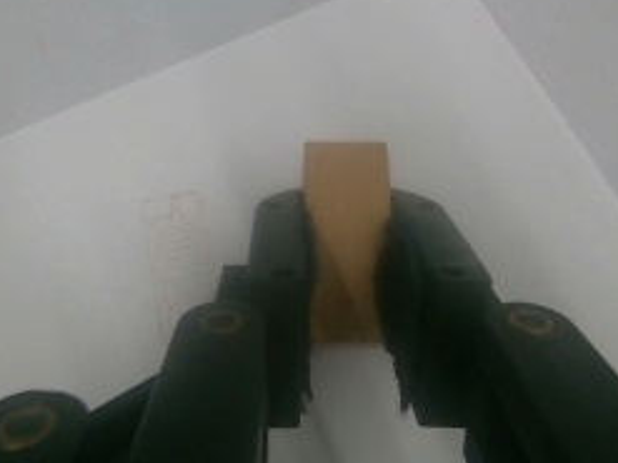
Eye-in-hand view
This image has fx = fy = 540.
The spot at (611, 389) appears at a camera distance of 2.4 inches.
The spot at (426, 31) appears at a camera distance of 5.2 inches.
The spot at (309, 23) appears at a camera distance of 5.1 inches.
The wooden block seen at (346, 236) appears at a camera distance of 3.8 inches.
The spot at (16, 156) appears at a camera distance of 4.6 inches.
The spot at (3, 131) appears at a camera distance of 4.6 inches.
The straight-line distance between the wooden block seen at (346, 236) and the spot at (16, 156) is 3.0 inches.
